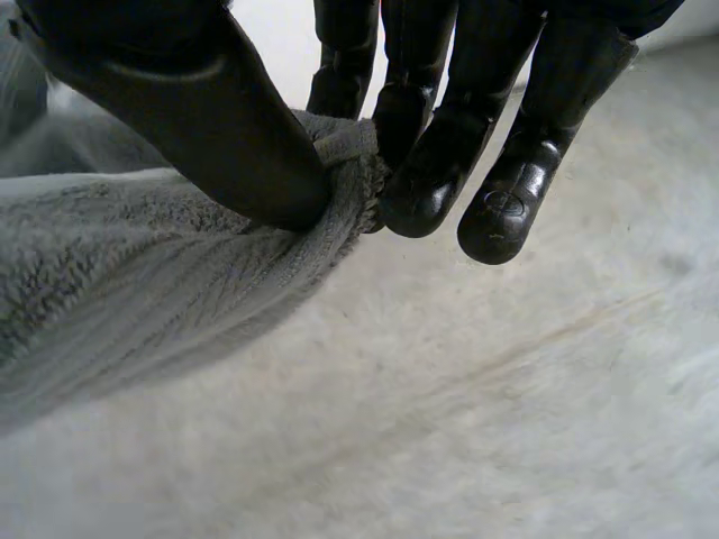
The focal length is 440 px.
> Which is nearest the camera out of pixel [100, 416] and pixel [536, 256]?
Pixel [100, 416].
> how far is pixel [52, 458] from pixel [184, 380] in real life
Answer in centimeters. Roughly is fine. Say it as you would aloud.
Eighteen centimetres.
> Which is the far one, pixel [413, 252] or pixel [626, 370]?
Pixel [413, 252].
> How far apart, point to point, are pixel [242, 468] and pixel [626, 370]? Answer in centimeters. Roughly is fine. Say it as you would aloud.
Fifty-one centimetres.
